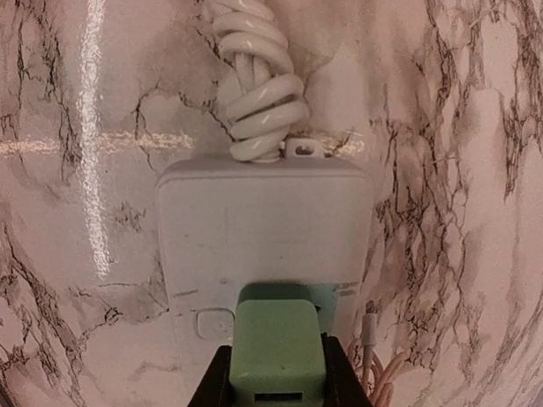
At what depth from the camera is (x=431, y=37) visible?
5.35 inches

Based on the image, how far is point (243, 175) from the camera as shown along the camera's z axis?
9.7 centimetres

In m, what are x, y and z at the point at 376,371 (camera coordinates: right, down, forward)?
(0.077, 0.121, 0.190)

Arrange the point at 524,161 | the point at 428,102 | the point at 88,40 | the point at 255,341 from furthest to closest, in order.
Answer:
the point at 524,161
the point at 428,102
the point at 88,40
the point at 255,341

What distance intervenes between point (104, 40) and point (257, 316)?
134mm

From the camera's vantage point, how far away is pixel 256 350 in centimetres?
7.6

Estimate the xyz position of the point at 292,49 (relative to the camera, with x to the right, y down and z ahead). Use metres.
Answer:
(0.010, -0.071, 0.129)

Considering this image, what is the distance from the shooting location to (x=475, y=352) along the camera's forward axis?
21.1cm

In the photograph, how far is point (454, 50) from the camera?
140 millimetres

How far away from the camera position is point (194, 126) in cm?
13.1

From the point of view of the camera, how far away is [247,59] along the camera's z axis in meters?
0.098

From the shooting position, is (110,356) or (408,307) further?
(408,307)

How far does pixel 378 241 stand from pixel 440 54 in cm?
11.2

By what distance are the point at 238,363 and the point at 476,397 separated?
34.1 centimetres

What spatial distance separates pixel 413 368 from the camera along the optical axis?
197mm

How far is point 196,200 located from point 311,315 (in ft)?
0.170

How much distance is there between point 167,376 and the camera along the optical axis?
0.535ft

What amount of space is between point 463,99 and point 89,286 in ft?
0.777

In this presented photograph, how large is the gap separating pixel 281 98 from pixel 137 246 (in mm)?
99

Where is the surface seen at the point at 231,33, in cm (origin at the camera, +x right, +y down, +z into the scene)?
(-1.4, -6.1, 9.8)

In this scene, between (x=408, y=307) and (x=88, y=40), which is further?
(x=408, y=307)

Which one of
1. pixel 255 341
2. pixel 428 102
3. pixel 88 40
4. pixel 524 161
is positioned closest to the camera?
pixel 255 341

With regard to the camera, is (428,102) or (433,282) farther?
(433,282)
